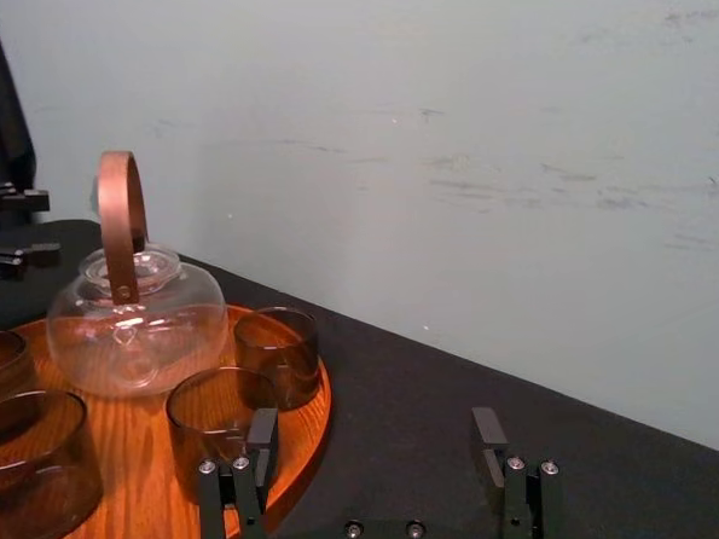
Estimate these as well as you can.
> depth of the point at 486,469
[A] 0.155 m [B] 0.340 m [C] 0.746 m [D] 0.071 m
[A]
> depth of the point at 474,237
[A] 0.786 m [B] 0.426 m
[B]
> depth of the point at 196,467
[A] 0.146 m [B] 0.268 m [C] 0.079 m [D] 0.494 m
[B]
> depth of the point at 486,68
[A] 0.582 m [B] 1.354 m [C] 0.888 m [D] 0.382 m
[D]
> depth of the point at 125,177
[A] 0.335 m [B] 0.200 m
[A]
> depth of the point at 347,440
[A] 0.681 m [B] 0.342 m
[B]
